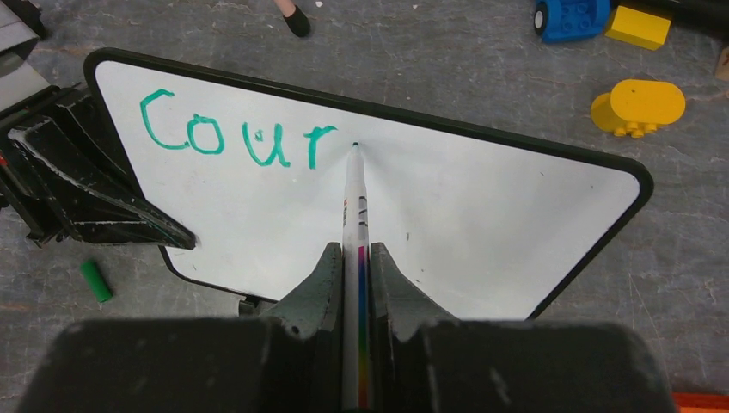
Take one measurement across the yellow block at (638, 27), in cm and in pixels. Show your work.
Actual size: about 5.5 cm
Edges: (609, 19), (667, 36)
Size in pixels = sqrt((667 - 609)^2 + (36 - 19)^2) = 60 px
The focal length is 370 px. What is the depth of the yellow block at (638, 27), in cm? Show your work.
Distance = focal length * actual size / size in pixels = 370 * 5.5 / 60 = 33.9 cm
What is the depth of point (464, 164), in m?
0.189
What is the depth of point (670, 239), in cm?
34.0
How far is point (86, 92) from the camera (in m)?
0.239
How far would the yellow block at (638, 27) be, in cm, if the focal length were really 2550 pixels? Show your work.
Distance = focal length * actual size / size in pixels = 2550 * 5.5 / 60 = 233.8 cm
